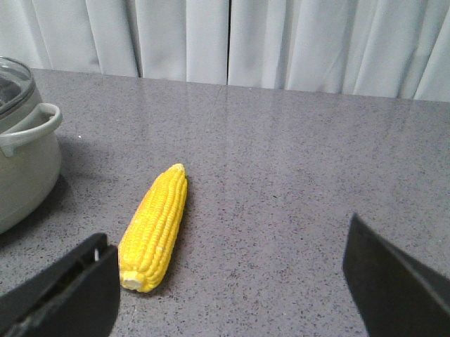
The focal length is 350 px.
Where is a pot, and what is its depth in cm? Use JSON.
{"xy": [30, 154], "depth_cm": 36.3}
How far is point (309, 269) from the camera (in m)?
0.360
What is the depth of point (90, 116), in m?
0.622
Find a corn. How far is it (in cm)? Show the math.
Location: (145, 246)
Endpoints: (132, 219), (177, 233)
Span in the image = sqrt((177 - 132)**2 + (233 - 219)**2) = 47 px
Physical span ~ 4.7 cm
Distance = focal length * physical span / span in the image = 350 * 4.7 / 47 = 35.0 cm
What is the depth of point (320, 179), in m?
0.488
